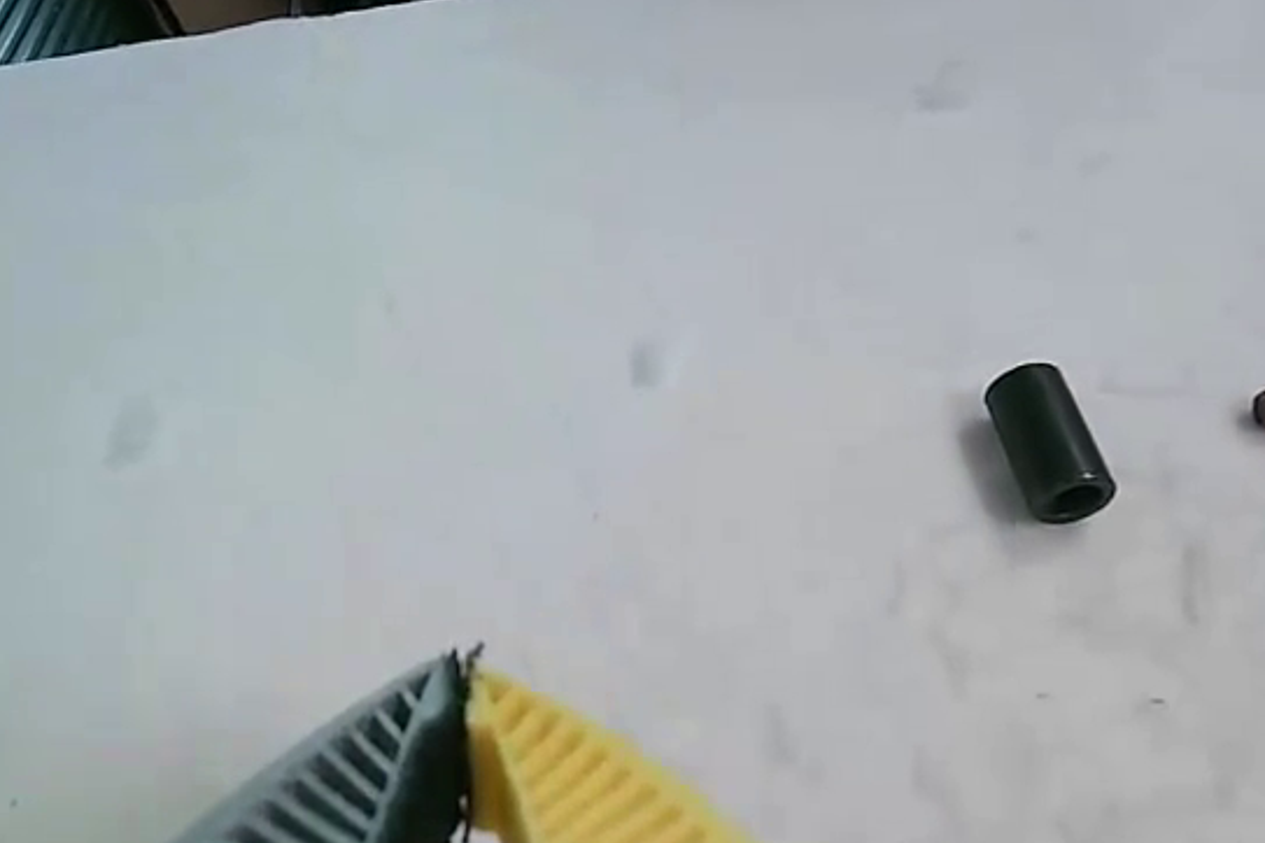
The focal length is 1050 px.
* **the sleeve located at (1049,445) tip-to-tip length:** 3.8cm
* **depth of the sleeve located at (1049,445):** 23.3cm
